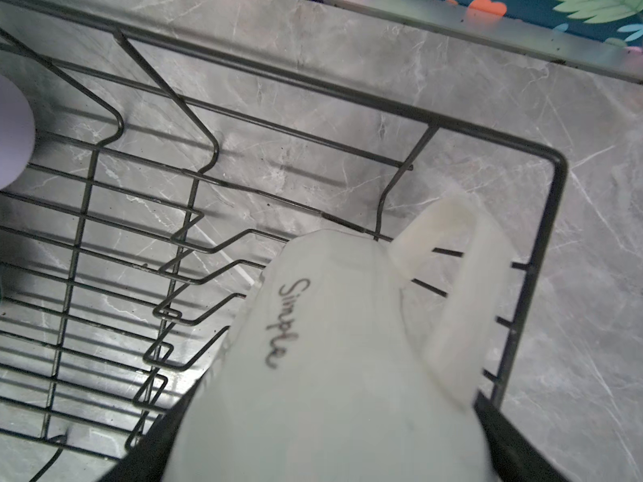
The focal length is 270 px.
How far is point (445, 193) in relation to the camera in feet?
0.75

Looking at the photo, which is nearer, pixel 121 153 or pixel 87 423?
pixel 121 153

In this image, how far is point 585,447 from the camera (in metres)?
0.25

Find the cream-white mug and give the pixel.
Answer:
(322, 354)

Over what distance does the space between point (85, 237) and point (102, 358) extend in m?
0.09

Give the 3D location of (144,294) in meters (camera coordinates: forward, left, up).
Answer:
(0.232, 0.149, -0.042)

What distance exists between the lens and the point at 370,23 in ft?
0.71

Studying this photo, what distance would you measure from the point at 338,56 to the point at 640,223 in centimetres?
29.7

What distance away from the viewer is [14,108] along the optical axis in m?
0.19

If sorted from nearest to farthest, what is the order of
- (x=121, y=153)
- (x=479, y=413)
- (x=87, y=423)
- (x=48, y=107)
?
(x=479, y=413) < (x=121, y=153) < (x=48, y=107) < (x=87, y=423)

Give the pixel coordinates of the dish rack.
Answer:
(543,234)

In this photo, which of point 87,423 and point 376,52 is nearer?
point 376,52

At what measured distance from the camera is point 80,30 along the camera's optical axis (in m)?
0.22

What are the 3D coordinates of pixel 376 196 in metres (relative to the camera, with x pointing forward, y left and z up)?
(0.227, -0.047, 0.036)

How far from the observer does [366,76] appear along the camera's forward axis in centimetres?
22.0

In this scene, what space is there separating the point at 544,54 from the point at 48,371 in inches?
19.96

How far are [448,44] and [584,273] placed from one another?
222mm

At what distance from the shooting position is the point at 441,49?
21.8 centimetres

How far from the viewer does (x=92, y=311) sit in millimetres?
235
